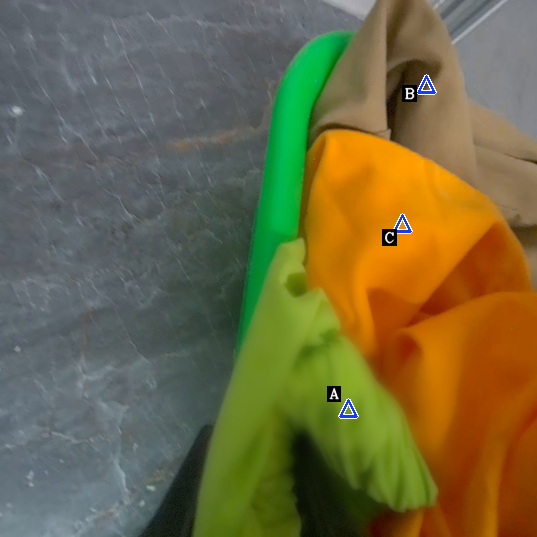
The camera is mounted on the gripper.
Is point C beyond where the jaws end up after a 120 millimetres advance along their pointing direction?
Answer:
No.
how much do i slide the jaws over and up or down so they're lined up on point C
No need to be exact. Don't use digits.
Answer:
Right by sixty-two millimetres; up by forty-eight millimetres.
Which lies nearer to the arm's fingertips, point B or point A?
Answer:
Point A.
